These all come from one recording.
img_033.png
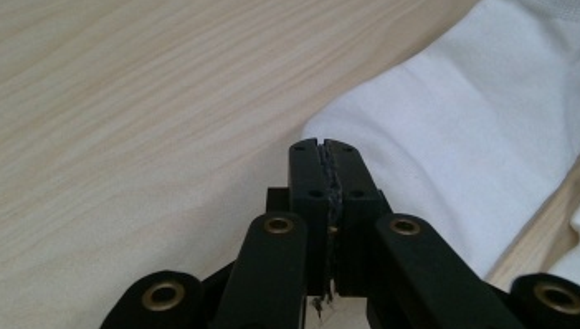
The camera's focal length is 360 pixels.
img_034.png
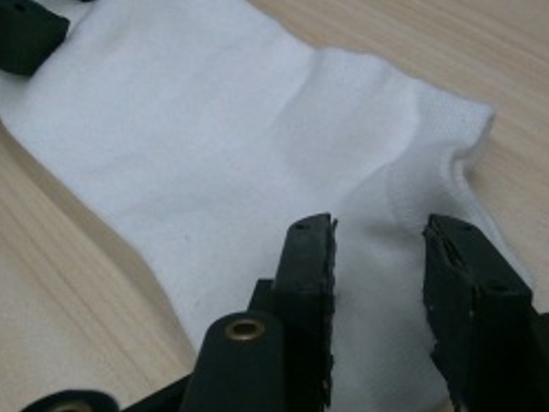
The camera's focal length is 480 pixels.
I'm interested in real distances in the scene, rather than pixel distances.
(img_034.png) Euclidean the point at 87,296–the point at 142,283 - 1.6cm
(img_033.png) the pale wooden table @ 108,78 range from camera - 16.4cm
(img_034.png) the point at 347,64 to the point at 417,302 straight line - 7.3cm
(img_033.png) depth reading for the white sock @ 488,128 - 16.4cm
